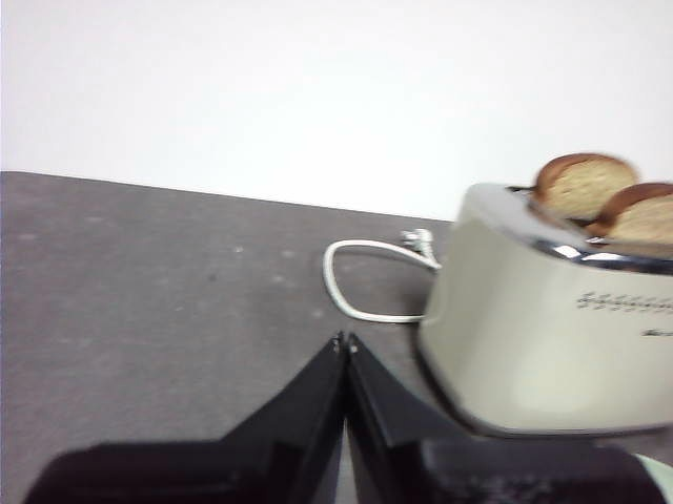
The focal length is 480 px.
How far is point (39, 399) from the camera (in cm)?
35.2
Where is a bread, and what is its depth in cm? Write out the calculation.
Location: (636, 214)
Edge pixels: (629, 187), (629, 239)
Apparent span = 239 - 187 = 52 px
Actual span ≈ 3.8 cm
Distance = focal length · actual span / apparent span = 480 · 3.8 / 52 = 35.1 cm
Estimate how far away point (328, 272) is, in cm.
58.7
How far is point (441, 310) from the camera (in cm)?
43.5
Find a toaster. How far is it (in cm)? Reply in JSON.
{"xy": [545, 338], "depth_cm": 34.8}
